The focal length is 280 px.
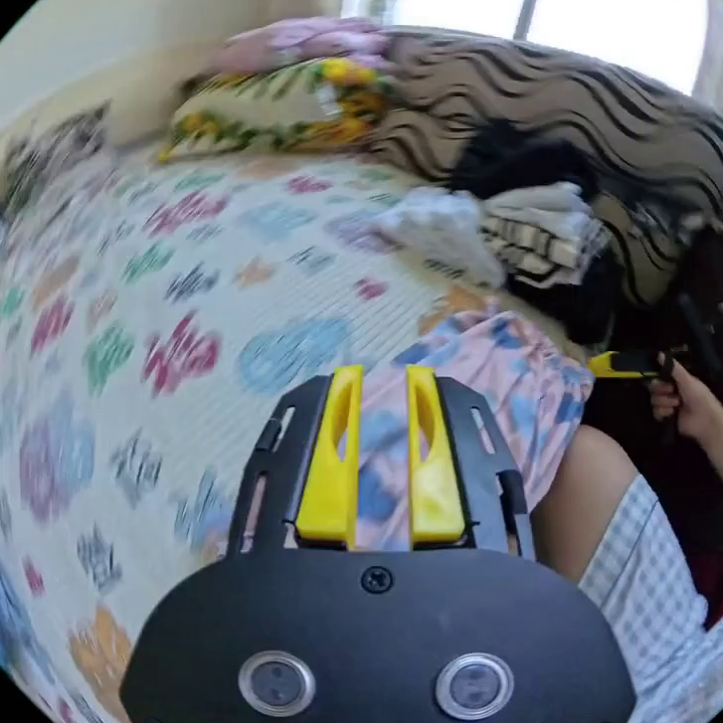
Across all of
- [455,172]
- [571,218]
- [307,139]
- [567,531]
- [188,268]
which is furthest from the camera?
[307,139]

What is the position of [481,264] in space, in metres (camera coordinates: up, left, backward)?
(0.182, -0.222, -0.471)

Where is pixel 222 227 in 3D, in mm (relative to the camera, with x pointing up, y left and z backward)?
(287, 307, -528)

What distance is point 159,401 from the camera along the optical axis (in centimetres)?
31.0

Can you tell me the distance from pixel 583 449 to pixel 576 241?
1.098 feet

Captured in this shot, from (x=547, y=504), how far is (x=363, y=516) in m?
0.246

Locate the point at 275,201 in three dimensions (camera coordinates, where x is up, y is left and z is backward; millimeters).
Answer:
(392, 218, -611)

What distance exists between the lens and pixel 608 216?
19.31 inches

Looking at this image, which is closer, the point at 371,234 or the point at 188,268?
the point at 188,268

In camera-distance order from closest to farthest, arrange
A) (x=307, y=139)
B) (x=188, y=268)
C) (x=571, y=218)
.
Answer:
1. (x=571, y=218)
2. (x=188, y=268)
3. (x=307, y=139)

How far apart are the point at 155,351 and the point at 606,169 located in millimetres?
1060

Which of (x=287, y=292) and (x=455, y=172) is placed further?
(x=455, y=172)

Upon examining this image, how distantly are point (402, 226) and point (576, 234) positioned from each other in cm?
32.8

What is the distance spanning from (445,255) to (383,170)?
0.550m

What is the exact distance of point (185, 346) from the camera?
1.172 ft

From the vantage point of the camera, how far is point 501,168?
0.413 m

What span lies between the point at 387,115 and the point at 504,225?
80.4 cm

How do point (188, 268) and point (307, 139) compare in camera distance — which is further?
point (307, 139)

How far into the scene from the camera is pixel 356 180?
2.404ft

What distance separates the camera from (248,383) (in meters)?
0.338

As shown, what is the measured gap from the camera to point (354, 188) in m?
0.696

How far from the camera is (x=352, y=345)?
38.6 cm

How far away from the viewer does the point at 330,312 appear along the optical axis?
414mm
